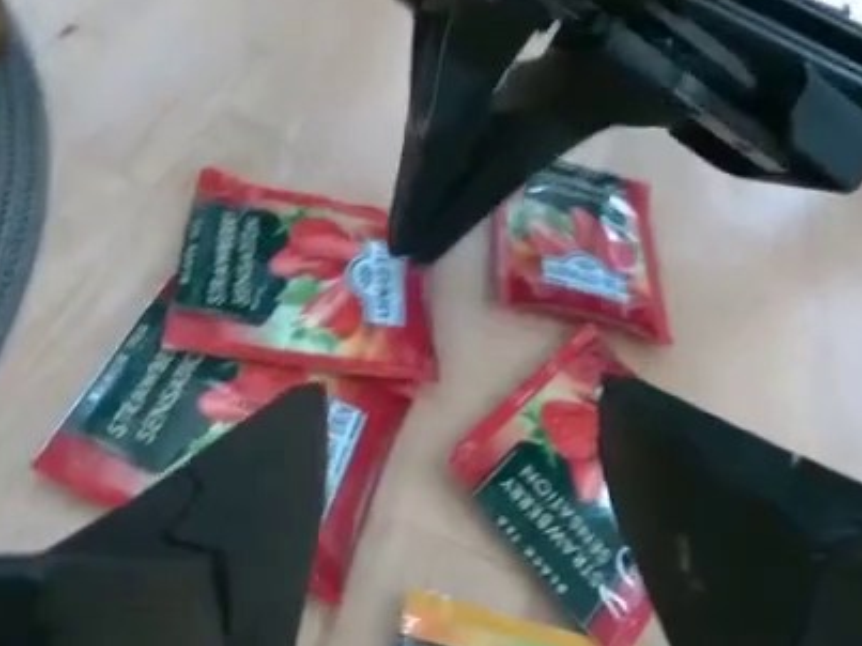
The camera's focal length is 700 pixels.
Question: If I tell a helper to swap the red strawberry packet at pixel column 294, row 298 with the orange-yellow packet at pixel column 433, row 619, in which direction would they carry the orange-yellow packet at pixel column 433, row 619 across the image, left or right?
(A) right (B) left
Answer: B

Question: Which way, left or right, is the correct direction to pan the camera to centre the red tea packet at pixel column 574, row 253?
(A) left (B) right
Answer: B

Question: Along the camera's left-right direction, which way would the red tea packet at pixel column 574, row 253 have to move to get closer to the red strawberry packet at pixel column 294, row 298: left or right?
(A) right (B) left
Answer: B

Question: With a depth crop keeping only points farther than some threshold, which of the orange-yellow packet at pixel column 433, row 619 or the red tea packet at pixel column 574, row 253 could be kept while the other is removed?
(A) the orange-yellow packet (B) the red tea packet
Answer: B

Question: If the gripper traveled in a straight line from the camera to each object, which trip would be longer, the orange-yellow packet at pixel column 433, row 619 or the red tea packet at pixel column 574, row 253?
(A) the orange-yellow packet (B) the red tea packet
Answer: B

